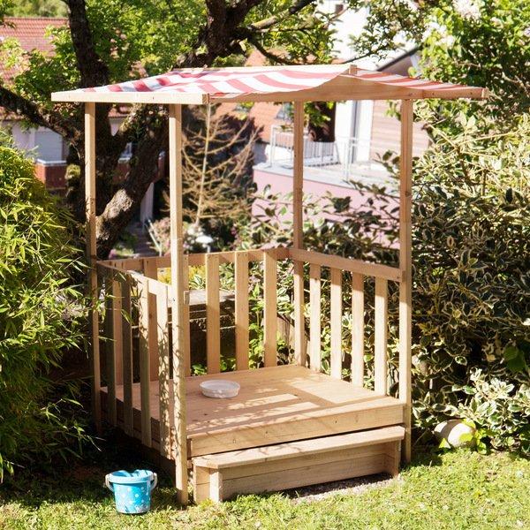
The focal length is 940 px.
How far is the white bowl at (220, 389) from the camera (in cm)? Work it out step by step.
Opposite edges: (199, 389), (240, 389)
True span ≈ 23.8 cm
Apparent span = 240 - 199 = 41 px
Distance = focal length * true span / apparent span = 940 * 23.8 / 41 = 545.7 cm
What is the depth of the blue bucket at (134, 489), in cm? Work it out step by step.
Opposite edges: (105, 483), (157, 483)
True span ≈ 26.1 cm
Apparent span = 157 - 105 = 52 px
Distance = focal length * true span / apparent span = 940 * 26.1 / 52 = 471.8 cm
